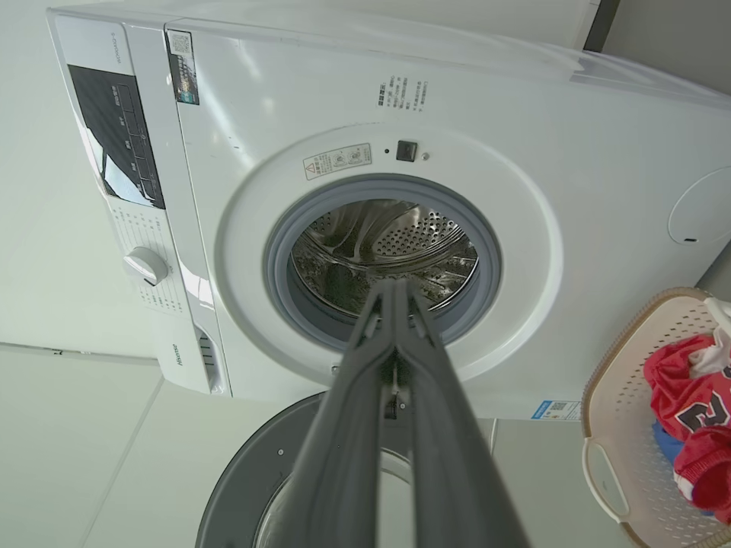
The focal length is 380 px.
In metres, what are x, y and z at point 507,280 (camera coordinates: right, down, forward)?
(0.204, 0.008, 0.532)

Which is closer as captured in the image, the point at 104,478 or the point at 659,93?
the point at 659,93

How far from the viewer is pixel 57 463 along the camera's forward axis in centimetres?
116.6

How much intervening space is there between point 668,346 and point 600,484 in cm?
21.2

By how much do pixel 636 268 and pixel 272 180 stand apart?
0.49 m

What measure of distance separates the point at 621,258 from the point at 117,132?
0.63 meters

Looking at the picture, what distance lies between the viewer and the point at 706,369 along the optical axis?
0.45 m

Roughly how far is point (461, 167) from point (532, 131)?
0.277ft

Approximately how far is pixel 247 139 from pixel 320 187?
3.80 inches

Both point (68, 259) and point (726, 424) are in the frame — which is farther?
point (68, 259)

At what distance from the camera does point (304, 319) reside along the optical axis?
1.999ft

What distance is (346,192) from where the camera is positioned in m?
0.46

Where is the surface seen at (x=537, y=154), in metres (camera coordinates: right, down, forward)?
(0.187, -0.132, 0.398)

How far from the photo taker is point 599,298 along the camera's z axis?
0.53 m

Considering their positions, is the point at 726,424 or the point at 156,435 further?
the point at 156,435

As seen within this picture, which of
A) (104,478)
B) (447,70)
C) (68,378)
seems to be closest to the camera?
(447,70)

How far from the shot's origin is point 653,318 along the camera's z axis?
460 millimetres

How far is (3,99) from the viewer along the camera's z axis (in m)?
0.94

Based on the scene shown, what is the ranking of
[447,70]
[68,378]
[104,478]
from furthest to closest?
1. [68,378]
2. [104,478]
3. [447,70]

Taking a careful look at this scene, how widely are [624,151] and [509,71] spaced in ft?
0.53

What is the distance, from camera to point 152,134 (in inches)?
16.35

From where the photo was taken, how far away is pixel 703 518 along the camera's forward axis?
441 millimetres

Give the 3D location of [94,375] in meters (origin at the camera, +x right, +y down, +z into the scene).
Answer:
(-1.014, 0.379, 1.454)
